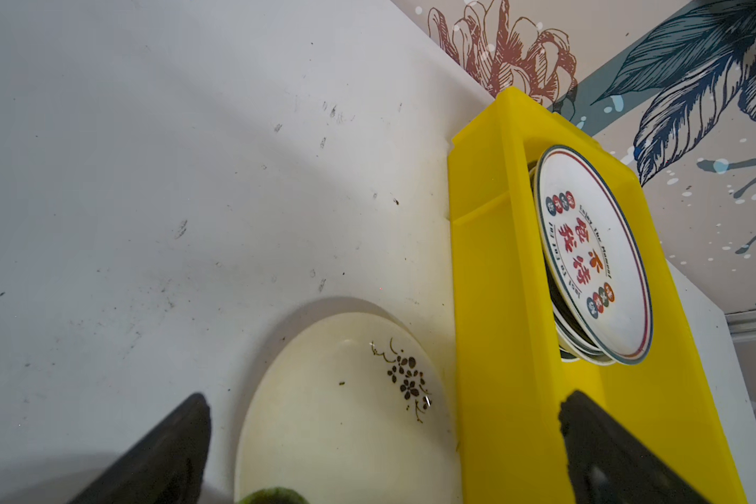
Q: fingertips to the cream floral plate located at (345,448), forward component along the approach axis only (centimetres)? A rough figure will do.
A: approx. 8 cm
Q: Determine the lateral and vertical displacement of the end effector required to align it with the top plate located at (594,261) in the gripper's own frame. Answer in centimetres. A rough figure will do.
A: right 22 cm; down 13 cm
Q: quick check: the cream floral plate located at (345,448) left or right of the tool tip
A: left
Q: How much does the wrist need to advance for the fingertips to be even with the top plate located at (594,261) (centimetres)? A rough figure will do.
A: approx. 24 cm
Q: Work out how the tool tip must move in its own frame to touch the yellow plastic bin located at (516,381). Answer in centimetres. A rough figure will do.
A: right 9 cm; down 13 cm; forward 11 cm
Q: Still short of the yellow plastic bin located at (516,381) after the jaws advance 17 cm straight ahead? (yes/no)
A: no
